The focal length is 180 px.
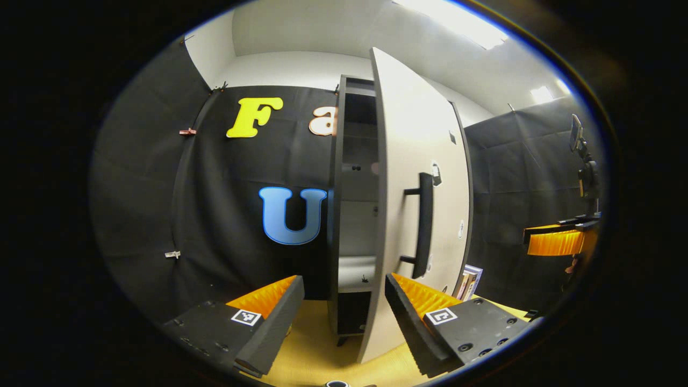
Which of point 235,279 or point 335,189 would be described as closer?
point 335,189

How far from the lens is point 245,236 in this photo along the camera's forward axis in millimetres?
713

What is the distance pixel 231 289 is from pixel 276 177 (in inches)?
30.10

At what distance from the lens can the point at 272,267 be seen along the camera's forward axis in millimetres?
728

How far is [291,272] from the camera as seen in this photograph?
0.744m

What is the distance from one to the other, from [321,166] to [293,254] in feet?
1.643

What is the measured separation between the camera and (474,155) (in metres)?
1.000

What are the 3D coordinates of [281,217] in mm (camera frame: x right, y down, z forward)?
(-277, 111, 755)

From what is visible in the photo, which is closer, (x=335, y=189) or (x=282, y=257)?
(x=335, y=189)

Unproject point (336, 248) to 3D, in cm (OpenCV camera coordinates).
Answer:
(-1.0, 12.4, 34.4)

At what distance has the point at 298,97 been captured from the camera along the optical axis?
843 millimetres

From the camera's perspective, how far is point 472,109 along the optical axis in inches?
54.20

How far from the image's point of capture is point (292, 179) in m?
0.787

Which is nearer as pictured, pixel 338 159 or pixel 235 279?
pixel 338 159

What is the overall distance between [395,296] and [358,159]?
0.621m

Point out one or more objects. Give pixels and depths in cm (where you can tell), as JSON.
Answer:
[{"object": "tall cabinet", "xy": [338, 215], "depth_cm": 35.4}, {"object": "door", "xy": [398, 204]}]

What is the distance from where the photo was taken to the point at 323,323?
531 millimetres

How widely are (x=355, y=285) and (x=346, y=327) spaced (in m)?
0.232
